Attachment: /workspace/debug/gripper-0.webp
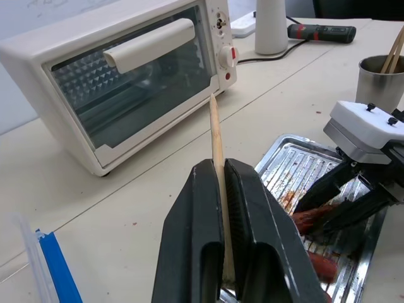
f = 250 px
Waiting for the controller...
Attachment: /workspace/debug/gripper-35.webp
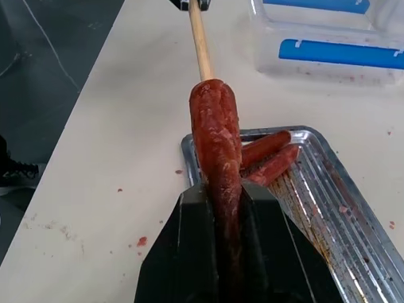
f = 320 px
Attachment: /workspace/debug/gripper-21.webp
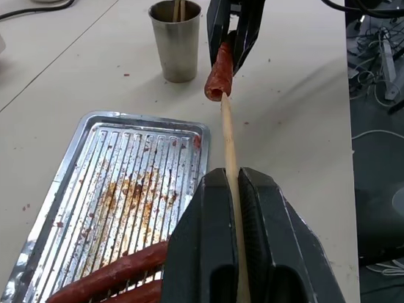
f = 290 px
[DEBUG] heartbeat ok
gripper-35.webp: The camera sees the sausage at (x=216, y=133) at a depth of 92 mm.
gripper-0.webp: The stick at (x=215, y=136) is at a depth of 127 mm.
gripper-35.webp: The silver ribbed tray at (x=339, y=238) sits 222 mm from the camera.
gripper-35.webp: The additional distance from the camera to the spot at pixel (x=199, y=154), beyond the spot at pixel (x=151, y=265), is 31 mm.
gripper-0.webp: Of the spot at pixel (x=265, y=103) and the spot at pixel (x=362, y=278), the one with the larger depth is the spot at pixel (x=265, y=103).
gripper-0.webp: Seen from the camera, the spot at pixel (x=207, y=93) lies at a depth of 452 mm.
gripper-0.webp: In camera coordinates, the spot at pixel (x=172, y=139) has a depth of 429 mm.
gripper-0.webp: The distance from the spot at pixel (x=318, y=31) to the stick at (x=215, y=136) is 649 mm.
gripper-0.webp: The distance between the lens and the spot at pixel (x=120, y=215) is 322 mm.
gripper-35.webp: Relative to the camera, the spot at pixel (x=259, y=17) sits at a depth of 349 mm.
